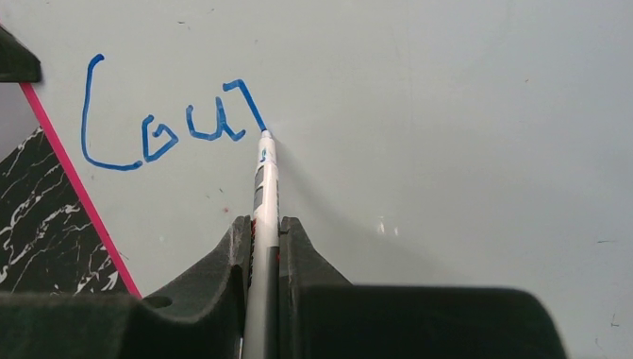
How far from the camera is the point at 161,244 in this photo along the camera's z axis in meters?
0.23

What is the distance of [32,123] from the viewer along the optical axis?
1.724 ft

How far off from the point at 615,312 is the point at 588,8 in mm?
149

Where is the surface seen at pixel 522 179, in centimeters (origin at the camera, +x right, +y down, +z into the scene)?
(9.1, 0.0, 18.7)

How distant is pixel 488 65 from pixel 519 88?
1.6 cm

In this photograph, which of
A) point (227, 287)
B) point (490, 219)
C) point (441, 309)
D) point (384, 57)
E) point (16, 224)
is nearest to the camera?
point (441, 309)

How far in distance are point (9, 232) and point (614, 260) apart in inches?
21.30

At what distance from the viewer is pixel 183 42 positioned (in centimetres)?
18.1

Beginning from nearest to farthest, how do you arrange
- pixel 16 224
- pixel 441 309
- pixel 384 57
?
1. pixel 441 309
2. pixel 384 57
3. pixel 16 224

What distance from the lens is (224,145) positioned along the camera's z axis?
200mm

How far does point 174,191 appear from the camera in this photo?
0.705ft

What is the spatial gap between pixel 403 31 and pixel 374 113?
36 millimetres

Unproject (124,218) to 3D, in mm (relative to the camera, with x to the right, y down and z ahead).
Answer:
(-110, 22, 227)

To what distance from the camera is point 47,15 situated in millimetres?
182

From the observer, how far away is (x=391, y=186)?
0.20 metres

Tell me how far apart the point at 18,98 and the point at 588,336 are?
25.60 inches

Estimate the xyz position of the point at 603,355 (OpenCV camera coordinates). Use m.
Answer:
(0.152, 0.093, 0.226)

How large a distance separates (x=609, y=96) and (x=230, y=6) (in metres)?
0.16

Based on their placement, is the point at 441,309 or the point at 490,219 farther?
the point at 490,219

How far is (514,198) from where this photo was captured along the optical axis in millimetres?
192

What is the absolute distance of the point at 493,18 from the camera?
0.16m

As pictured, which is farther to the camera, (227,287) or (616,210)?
(616,210)

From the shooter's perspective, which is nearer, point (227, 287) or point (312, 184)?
point (227, 287)
